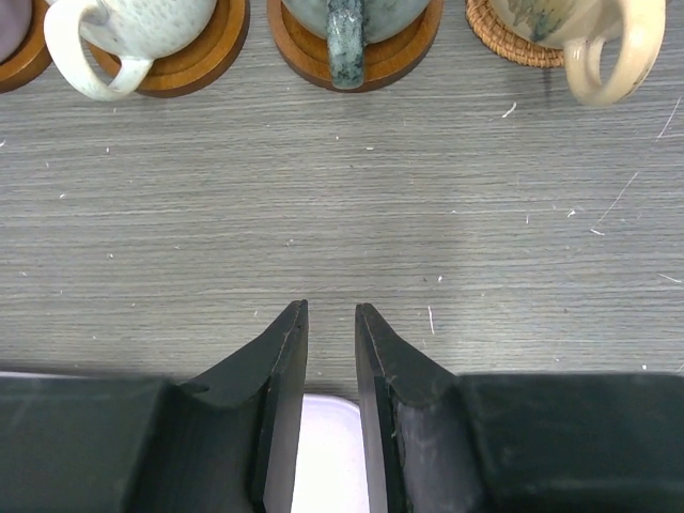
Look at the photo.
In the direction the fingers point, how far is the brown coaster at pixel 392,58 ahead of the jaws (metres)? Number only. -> 0.173
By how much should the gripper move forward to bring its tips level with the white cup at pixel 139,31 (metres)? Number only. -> 0.153
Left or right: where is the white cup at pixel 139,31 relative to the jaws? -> left
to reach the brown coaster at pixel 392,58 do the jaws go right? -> Yes.
